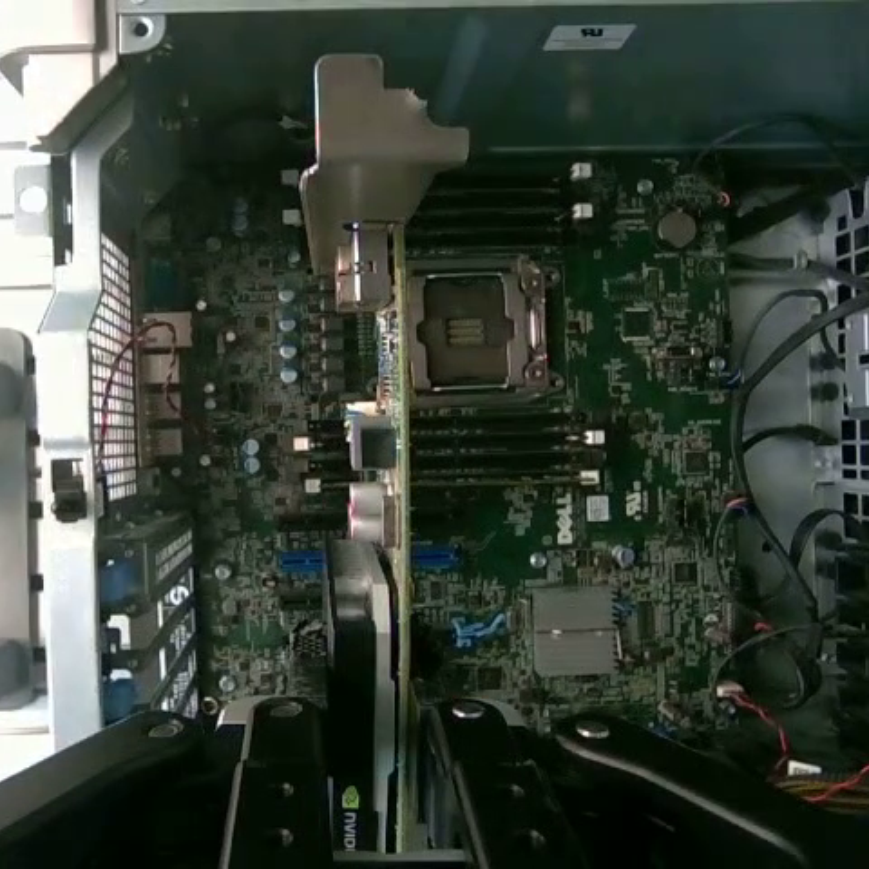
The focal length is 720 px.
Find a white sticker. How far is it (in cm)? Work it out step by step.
Position in the image: (569, 37)
Edges: (549, 37), (629, 37)
Span in pixels = 629 - 549 = 80 px
Actual span: about 3.0 cm
Distance from the camera = focal length * actual span / span in pixels = 720 * 3.0 / 80 = 27.0 cm
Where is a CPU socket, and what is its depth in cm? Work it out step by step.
Position in the image: (475, 312)
Edges: (474, 261), (480, 390)
Span in pixels = sqrt((480 - 474)^2 + (390 - 261)^2) = 129 px
Actual span: about 6.7 cm
Distance from the camera = focal length * actual span / span in pixels = 720 * 6.7 / 129 = 37.4 cm
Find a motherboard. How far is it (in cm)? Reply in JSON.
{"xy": [563, 362], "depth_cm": 37.3}
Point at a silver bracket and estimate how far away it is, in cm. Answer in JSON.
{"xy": [382, 149], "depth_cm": 12.1}
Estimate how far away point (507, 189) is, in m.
0.369
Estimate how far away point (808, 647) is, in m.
0.334
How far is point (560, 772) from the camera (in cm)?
9.7
